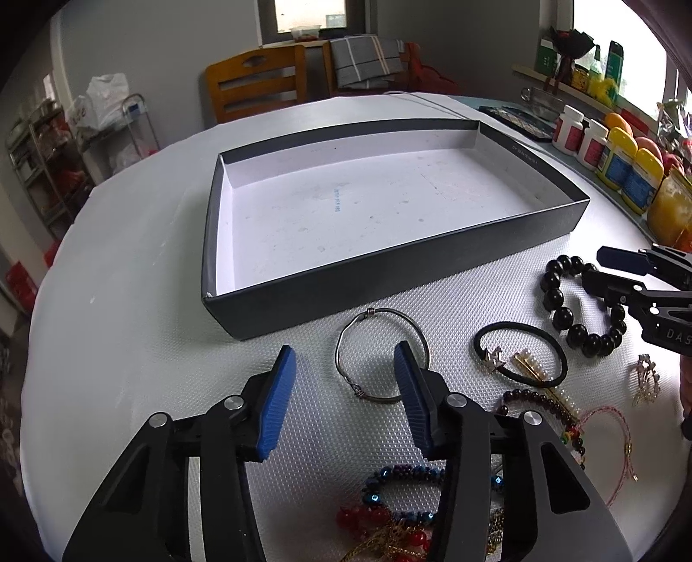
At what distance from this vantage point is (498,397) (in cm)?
10.8

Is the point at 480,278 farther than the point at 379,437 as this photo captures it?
Yes

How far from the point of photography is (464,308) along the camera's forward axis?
142 mm

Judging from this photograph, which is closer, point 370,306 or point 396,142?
point 370,306

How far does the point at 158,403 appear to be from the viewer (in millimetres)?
110

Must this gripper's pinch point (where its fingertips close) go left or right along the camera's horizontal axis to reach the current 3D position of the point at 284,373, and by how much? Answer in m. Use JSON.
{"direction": "left", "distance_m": 0.024}

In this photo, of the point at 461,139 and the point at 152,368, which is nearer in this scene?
the point at 152,368

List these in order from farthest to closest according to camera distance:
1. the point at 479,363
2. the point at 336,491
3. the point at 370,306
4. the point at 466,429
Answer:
the point at 370,306 > the point at 479,363 > the point at 336,491 > the point at 466,429

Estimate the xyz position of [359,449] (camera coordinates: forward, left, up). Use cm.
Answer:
(10.0, -0.6, -7.1)

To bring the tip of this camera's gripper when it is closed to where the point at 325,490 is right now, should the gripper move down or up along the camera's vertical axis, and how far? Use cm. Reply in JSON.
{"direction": "down", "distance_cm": 5.2}

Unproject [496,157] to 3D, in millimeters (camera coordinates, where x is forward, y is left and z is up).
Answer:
(246, -173, 148)

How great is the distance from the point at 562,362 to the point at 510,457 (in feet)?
0.301

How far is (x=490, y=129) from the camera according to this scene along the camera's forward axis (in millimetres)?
236

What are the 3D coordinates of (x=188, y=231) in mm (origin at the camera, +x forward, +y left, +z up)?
(197, 135, 46)

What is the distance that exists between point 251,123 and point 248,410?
451mm

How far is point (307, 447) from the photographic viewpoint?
10.2cm

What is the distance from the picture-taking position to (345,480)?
92mm

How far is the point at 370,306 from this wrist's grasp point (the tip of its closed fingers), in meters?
0.031

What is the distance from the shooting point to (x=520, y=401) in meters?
0.105

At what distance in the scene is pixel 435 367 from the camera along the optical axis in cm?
12.2

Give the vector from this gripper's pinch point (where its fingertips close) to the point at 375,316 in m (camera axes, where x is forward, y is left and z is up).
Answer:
(0.011, -0.016, 0.018)

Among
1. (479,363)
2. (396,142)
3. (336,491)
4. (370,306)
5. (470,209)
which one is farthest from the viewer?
(396,142)

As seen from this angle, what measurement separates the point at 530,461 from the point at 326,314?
11.4cm

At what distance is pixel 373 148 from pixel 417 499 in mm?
280

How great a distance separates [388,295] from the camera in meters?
0.146

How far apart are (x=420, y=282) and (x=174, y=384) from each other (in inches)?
5.93

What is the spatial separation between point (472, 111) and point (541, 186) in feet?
1.058
